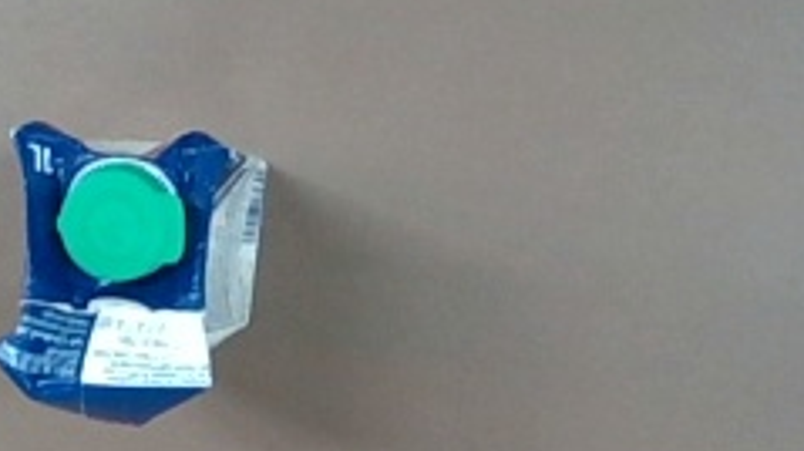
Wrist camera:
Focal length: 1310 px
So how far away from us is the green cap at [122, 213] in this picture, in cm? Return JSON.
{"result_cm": 34.6}
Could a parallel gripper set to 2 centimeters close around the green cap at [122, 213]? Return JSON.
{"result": false}
